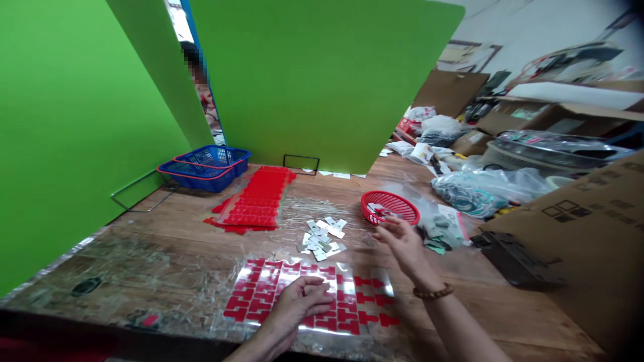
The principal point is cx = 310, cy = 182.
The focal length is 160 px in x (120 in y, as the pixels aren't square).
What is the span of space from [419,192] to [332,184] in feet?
1.270

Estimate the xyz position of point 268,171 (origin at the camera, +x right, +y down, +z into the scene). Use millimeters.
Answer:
(-173, -60, 648)

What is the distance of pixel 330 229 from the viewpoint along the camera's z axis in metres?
0.445

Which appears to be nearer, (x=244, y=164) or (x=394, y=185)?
(x=244, y=164)

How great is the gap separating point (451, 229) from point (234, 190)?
28.26 inches

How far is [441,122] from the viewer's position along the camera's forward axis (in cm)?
120.3

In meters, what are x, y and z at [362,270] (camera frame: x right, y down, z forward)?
(0.117, 0.267, 0.362)

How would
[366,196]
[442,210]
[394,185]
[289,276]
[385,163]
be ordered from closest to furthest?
[289,276]
[366,196]
[442,210]
[394,185]
[385,163]

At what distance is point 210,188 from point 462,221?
2.854 ft

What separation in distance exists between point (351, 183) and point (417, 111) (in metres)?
1.347

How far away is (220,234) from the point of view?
1.302 feet

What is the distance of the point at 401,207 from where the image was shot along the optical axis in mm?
530

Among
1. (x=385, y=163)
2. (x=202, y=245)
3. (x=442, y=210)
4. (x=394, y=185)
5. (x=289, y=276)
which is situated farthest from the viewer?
(x=385, y=163)

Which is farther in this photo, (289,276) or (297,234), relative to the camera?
(297,234)

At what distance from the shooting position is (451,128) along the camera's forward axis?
3.641ft

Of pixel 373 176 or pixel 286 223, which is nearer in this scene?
pixel 286 223

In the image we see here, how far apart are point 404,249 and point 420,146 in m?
0.993

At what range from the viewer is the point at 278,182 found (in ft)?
1.942

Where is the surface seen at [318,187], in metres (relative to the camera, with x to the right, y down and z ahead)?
(0.028, 0.027, 0.615)

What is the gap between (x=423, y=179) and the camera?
0.803 metres

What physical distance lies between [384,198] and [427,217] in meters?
0.147

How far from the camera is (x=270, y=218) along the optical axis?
44.6 cm

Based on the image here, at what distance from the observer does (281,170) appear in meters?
0.662
